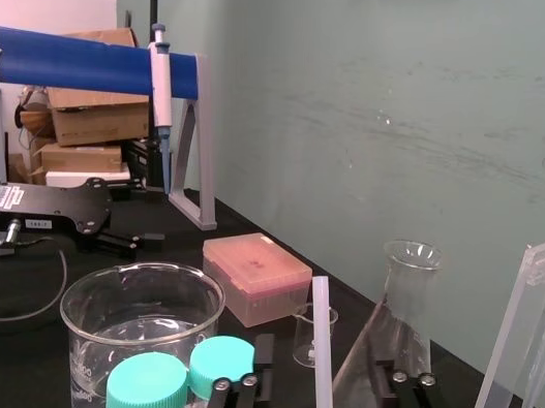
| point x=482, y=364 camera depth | 67 centimetres |
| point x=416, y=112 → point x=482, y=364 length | 46 centimetres |
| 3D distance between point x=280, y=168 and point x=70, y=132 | 108 centimetres |
